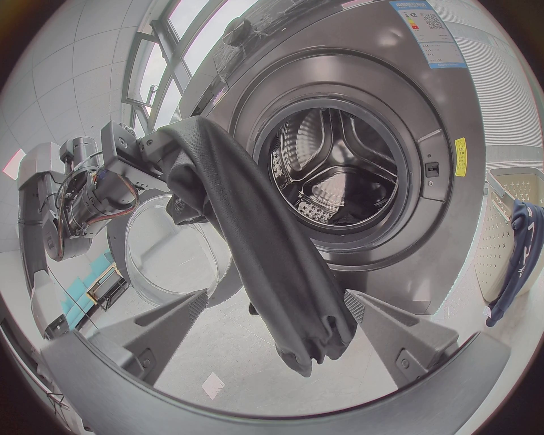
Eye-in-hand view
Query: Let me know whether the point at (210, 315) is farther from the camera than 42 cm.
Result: yes
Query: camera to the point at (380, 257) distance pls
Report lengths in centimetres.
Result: roughly 27.5 cm
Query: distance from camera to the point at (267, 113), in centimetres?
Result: roughly 23.7 cm
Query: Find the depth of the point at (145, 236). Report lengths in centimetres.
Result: roughly 30.2 cm
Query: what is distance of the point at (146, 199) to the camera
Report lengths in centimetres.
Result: roughly 29.2 cm
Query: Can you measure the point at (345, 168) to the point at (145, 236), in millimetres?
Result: roughly 652 mm
